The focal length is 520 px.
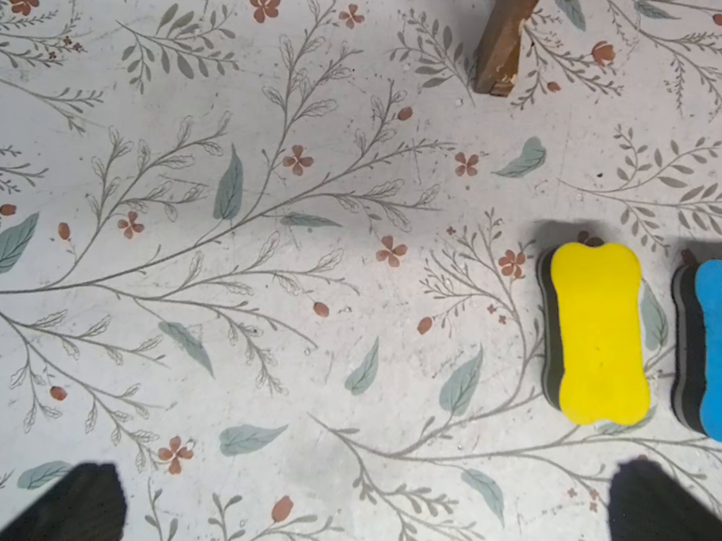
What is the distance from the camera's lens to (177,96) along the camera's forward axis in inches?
10.02

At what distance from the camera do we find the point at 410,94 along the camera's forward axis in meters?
0.25

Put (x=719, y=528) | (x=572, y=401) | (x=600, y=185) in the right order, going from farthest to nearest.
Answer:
1. (x=600, y=185)
2. (x=572, y=401)
3. (x=719, y=528)

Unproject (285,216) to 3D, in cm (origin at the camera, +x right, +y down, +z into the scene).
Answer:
(-3.7, -2.6, 25.3)

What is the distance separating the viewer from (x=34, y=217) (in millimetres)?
255

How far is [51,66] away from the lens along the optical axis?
256 millimetres

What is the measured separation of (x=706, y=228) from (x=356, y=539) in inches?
8.31

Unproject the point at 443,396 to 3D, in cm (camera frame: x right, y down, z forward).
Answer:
(3.8, 5.3, 25.0)

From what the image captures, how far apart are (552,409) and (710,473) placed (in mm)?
73

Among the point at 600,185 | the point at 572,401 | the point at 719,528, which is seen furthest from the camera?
the point at 600,185

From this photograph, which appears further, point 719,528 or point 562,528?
point 562,528

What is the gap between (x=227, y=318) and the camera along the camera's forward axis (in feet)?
0.83

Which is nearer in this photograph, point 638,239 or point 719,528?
point 719,528

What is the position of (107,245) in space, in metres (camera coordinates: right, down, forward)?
(-0.124, -0.013, 0.254)

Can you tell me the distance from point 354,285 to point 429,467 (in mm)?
83

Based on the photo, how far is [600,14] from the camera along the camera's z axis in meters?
0.25

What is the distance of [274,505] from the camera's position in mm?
251

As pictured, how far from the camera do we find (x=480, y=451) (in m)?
0.25

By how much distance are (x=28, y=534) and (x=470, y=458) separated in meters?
0.20

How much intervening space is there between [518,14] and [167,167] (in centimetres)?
17.5

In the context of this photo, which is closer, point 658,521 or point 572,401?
point 658,521

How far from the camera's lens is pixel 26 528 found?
0.08 metres

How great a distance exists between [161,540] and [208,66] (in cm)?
21.0
